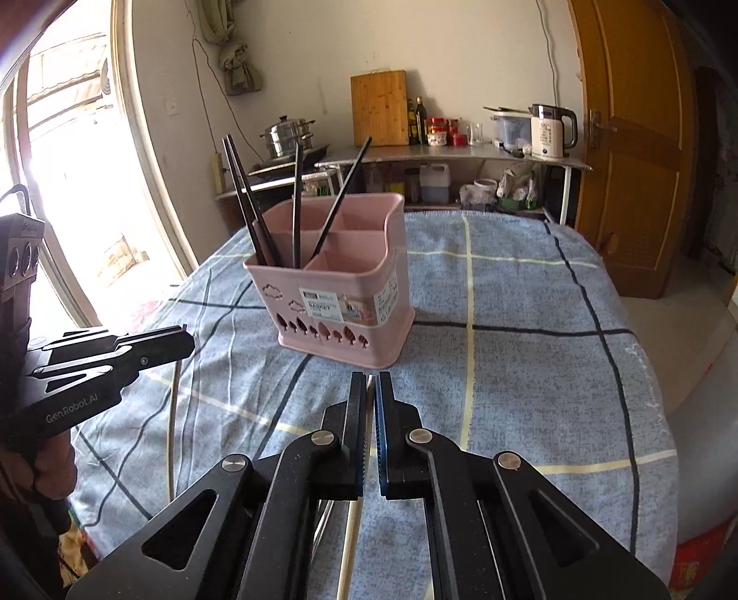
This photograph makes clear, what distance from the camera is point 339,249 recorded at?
0.842ft

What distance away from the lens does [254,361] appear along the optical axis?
0.988ft

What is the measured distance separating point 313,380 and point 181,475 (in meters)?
0.173

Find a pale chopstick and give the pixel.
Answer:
(348, 549)

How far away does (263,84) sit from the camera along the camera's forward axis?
1.246 meters

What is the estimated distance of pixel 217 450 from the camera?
0.220 m

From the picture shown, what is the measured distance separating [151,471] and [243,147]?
1762 mm

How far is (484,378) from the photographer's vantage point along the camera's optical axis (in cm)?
23.9

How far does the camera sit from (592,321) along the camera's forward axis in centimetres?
25.7

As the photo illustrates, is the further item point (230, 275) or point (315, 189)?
point (315, 189)

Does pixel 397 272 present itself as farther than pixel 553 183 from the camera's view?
No

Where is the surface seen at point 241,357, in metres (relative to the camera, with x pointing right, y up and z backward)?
(-0.147, -0.056, -0.308)

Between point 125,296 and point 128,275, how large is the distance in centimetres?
75.2

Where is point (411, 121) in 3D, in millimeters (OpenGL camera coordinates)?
(233, 984, -1233)

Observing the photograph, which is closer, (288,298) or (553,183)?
(288,298)

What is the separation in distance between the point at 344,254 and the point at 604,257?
152.6cm

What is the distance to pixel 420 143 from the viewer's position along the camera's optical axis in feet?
4.218

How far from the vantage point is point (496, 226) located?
1.506 ft
